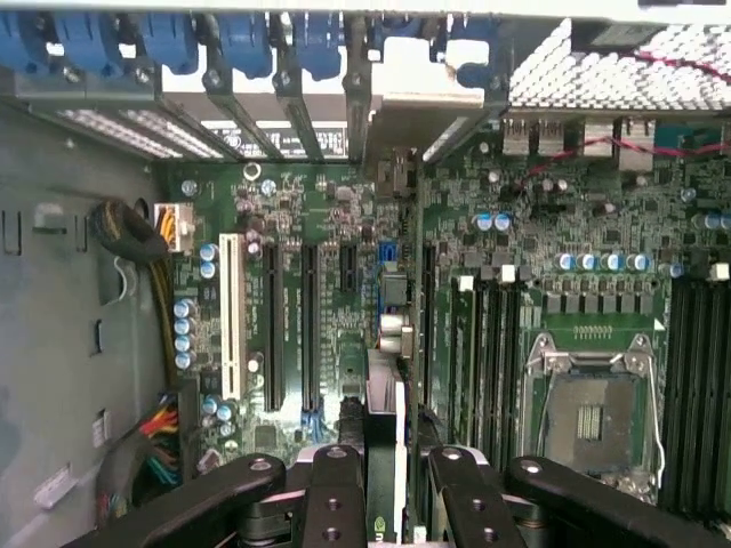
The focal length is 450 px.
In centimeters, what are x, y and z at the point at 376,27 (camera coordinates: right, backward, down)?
(0.3, -12.3, -6.9)

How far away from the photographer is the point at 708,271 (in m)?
0.234

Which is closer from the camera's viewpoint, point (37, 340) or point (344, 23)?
point (344, 23)

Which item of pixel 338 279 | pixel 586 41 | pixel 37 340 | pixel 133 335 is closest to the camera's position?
pixel 586 41

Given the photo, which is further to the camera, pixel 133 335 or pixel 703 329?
pixel 703 329

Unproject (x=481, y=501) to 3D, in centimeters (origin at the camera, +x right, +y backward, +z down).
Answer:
(2.2, -8.6, 4.3)

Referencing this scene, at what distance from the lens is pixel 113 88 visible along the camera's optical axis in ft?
0.421

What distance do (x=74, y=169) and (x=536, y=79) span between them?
0.176m

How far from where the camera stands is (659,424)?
0.837ft

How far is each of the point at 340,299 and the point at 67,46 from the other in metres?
0.161

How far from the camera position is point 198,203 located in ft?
0.781

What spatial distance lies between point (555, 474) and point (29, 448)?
161 millimetres

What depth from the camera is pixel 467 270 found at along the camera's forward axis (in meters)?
0.245

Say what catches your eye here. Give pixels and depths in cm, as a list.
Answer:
- motherboard (480,297): 24.2 cm

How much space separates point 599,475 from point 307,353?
180 millimetres

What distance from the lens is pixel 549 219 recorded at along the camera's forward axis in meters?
0.244

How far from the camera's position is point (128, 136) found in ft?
0.573

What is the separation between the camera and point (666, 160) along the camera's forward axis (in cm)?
24.3
